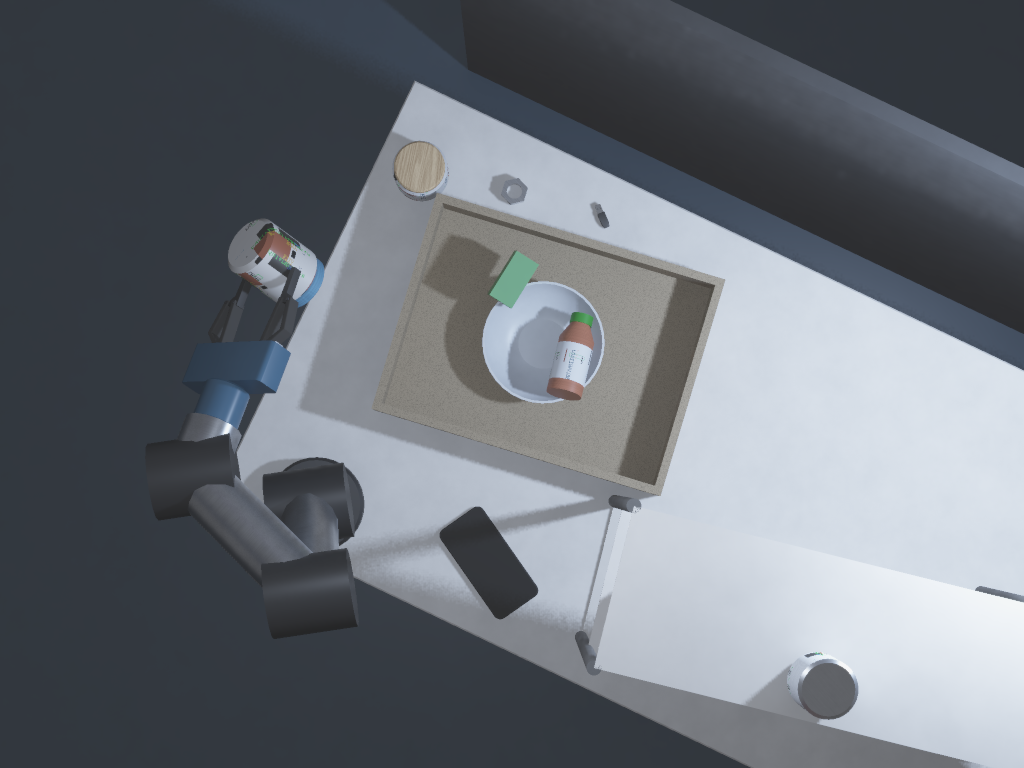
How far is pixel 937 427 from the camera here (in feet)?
11.765

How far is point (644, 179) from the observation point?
4443mm

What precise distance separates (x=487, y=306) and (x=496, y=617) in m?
0.420

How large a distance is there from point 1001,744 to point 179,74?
80.76 inches

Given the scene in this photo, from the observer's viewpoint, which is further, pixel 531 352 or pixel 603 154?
pixel 603 154

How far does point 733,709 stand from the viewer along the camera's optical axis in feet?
11.722

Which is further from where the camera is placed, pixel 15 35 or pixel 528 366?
pixel 15 35

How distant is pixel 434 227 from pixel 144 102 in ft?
3.584

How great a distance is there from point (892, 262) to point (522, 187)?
969 millimetres

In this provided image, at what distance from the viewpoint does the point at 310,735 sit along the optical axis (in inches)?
173.65

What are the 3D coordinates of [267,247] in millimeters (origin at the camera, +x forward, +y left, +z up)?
(3367, 310, 173)

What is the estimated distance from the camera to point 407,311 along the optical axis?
351.7 cm

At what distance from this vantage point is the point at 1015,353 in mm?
4432

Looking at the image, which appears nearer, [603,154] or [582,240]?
[582,240]

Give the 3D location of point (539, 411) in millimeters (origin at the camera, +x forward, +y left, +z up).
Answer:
(3584, -37, -37)

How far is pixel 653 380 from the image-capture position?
11.763 feet

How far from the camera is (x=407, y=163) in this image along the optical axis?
3503 mm
